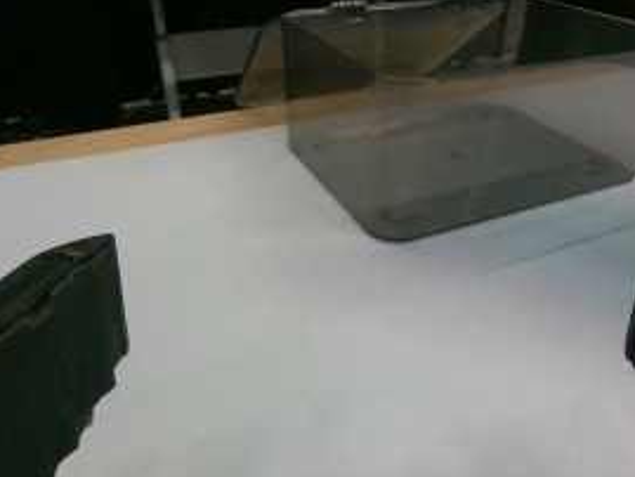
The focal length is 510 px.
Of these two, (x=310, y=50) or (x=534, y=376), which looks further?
(x=310, y=50)

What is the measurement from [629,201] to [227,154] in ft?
0.960

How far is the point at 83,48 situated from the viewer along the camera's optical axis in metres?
1.542

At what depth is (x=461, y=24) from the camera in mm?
436

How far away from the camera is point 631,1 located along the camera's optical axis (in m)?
1.263

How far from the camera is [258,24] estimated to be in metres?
1.829

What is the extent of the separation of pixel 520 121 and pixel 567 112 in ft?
0.117

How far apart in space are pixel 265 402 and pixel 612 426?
14.2cm

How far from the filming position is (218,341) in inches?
9.55

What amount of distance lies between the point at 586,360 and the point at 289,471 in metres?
0.144

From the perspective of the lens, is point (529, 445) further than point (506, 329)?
No

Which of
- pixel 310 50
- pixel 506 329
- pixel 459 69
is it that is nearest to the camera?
pixel 506 329

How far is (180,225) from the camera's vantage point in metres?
0.321

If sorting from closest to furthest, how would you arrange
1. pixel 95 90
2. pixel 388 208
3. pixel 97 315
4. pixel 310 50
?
pixel 97 315, pixel 388 208, pixel 310 50, pixel 95 90

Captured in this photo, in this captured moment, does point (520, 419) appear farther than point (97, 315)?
Yes

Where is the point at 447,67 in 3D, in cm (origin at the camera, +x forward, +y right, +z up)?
(45.8, 11.7, 15.4)

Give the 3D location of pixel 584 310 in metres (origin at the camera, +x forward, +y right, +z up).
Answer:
(0.259, 0.137, -0.037)

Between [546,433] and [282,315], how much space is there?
0.128 metres

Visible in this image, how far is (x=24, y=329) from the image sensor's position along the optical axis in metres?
0.066

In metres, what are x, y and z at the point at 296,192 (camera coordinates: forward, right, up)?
(0.355, -0.015, 0.032)

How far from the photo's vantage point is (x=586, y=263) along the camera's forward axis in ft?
0.954

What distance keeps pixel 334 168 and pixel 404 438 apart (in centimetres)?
18.1

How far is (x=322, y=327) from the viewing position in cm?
25.0
